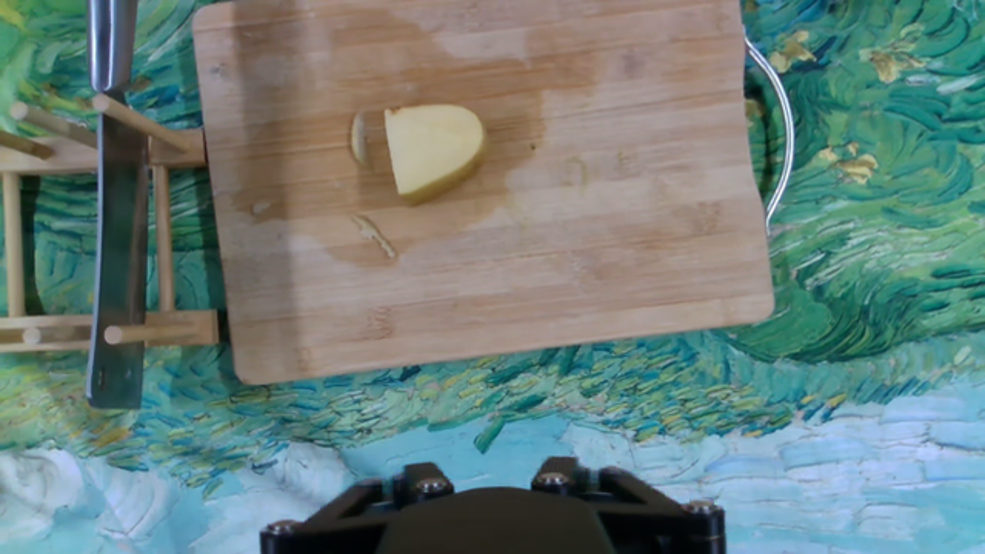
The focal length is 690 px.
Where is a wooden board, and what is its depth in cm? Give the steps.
Position in the image: (593, 245)
Edge pixels: (214, 196), (745, 133)
Span in the image = √((745 − 214)² + (196 − 133)²) = 535 px
Actual span ≈ 32.6 cm
Depth = focal length × actual span / span in the image = 690 × 32.6 / 535 = 42.0 cm
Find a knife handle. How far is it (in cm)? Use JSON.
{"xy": [114, 63], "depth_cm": 35.3}
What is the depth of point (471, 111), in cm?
42.6
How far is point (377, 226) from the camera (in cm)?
42.7
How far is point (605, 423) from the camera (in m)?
0.442
